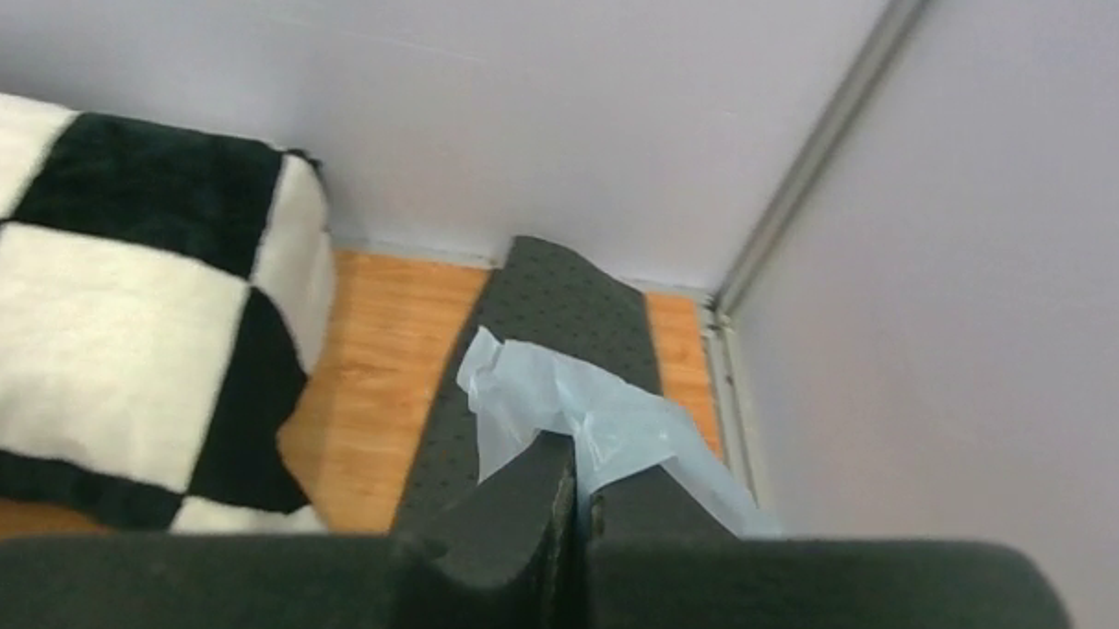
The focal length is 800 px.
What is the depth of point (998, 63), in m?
0.576
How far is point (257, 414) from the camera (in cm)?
56.3
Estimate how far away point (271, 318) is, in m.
0.595
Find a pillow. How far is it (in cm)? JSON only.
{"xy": [94, 275], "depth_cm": 51.2}
